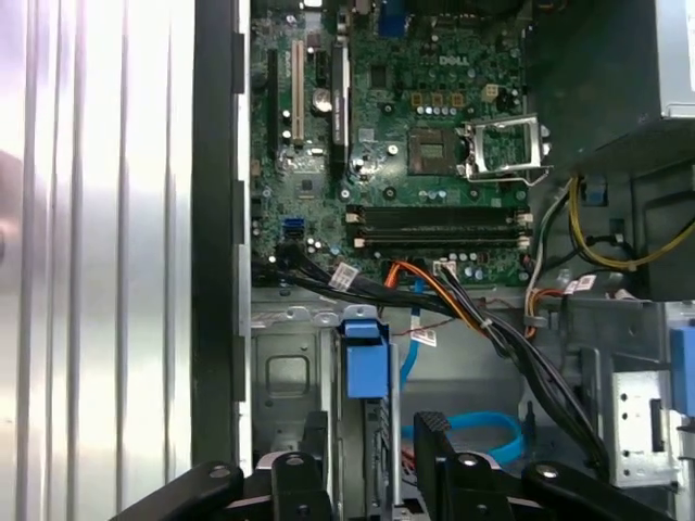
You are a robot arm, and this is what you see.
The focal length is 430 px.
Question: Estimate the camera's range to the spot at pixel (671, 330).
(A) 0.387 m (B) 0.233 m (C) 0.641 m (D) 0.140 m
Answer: B

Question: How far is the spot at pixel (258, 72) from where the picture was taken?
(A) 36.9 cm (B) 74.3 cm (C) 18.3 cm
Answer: A

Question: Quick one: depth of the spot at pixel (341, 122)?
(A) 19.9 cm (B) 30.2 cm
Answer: B

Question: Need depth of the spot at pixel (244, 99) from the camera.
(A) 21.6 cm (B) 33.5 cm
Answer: A

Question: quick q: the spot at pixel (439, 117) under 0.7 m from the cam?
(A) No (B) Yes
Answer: B

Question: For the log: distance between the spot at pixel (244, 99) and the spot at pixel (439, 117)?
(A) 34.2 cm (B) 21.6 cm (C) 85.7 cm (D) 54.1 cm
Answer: B

